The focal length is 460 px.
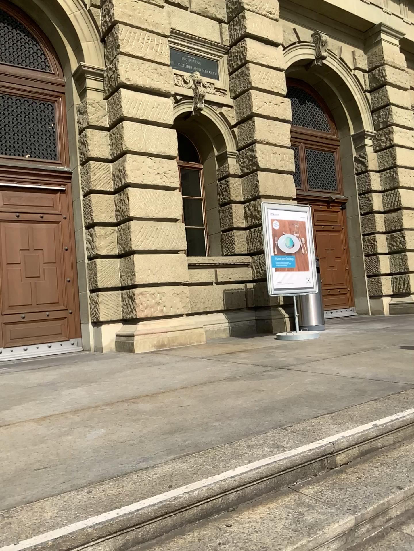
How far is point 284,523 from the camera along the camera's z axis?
1687mm

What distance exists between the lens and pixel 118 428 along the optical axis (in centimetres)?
255

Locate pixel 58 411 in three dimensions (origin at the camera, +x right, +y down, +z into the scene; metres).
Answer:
(-1.01, 0.97, 3.15)

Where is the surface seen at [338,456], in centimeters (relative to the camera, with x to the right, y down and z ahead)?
(63, 89, 219)

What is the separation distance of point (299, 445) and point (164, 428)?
2.54ft

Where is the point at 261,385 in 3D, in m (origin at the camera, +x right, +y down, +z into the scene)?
(0.41, 0.87, 3.43)

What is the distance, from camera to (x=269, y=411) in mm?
2697

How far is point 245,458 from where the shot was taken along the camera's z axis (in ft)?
6.44

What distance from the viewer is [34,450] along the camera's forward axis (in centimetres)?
230

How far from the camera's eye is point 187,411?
2.83 metres

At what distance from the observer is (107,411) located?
2994 millimetres

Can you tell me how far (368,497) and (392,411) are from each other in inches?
27.5

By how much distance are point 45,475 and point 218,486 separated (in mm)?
747

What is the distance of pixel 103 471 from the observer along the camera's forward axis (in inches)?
76.1

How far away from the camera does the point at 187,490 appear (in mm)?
1688
